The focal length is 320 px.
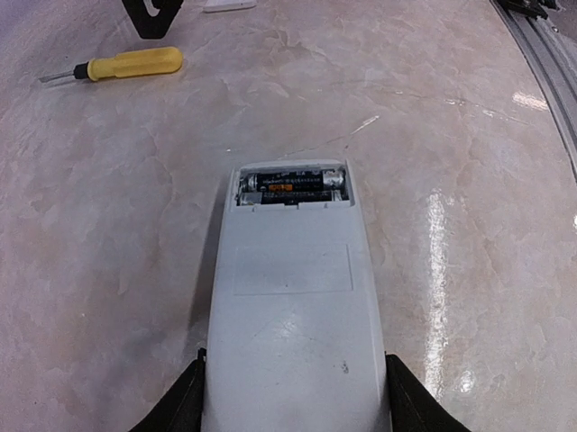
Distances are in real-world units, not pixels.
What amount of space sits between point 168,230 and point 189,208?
0.02m

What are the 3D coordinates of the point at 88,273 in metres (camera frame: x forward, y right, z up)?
(0.143, -0.106, -0.030)

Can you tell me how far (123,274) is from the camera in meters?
0.14

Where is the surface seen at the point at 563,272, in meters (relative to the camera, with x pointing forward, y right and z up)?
(0.129, 0.152, -0.031)

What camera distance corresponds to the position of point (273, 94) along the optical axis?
187 mm

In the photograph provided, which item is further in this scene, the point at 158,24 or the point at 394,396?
the point at 158,24

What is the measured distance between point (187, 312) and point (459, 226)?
0.449 feet

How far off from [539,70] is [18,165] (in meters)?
0.44

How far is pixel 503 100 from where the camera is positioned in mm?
182

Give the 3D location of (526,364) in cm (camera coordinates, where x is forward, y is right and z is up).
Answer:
(11.2, 11.4, -7.2)

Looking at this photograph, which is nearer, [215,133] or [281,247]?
[281,247]

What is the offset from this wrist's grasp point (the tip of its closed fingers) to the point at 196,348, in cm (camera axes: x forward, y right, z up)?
(3.2, -4.1, -0.7)

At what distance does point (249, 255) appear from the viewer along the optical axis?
10.6cm

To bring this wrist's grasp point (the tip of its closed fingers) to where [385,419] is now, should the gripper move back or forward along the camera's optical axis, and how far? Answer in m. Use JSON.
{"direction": "back", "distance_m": 0.024}

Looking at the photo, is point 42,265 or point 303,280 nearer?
point 303,280

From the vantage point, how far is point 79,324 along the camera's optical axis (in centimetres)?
13.2

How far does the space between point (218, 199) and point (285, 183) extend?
41 millimetres

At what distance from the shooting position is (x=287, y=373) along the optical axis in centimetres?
8.0

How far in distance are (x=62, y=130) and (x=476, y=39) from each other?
34.7 cm

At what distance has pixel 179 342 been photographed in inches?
5.04

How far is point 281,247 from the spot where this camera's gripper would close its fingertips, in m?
0.04

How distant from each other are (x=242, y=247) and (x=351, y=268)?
0.04 m

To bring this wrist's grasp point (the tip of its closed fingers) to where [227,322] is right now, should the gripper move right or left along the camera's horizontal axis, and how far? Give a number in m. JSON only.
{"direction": "left", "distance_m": 0.020}

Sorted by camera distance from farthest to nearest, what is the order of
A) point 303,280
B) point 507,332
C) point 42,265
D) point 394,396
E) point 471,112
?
point 471,112, point 42,265, point 507,332, point 303,280, point 394,396

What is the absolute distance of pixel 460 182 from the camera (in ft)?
0.51

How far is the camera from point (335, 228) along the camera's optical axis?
4.38 inches

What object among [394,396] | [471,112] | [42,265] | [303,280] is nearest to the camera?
[394,396]
